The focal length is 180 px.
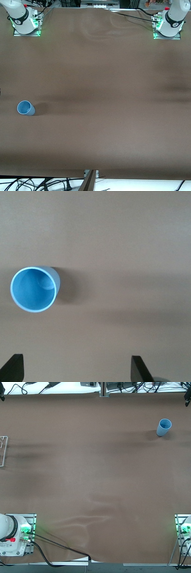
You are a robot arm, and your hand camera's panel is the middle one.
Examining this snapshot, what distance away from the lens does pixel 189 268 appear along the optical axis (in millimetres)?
406

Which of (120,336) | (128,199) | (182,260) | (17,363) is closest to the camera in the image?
(17,363)

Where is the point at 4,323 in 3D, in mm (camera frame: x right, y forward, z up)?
(-218, 429, -88)

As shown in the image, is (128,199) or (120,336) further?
(120,336)

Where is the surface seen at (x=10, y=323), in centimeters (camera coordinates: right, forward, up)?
(-20.5, 42.9, -8.8)

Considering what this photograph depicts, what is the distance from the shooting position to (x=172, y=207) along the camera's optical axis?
379 mm

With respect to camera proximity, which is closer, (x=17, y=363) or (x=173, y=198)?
(x=17, y=363)

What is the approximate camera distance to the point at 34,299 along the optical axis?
0.359m

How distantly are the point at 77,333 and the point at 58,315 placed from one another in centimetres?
6.4

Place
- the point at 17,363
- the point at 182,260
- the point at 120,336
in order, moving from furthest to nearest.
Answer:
the point at 120,336 > the point at 182,260 > the point at 17,363

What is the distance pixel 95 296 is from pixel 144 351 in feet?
0.611

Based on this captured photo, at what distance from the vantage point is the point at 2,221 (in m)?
0.379

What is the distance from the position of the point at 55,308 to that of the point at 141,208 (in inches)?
11.24

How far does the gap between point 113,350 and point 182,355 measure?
0.572 feet

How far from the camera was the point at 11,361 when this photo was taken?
0.130m

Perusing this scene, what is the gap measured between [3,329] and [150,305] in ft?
1.165

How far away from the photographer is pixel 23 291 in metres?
0.345

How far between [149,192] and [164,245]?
0.111 metres

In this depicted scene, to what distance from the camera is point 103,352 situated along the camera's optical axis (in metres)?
0.448

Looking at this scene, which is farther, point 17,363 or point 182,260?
point 182,260

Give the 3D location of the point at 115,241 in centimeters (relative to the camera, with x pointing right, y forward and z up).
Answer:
(4.3, 39.2, 9.5)

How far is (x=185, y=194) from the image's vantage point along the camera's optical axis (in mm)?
374

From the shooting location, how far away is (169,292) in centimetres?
41.7
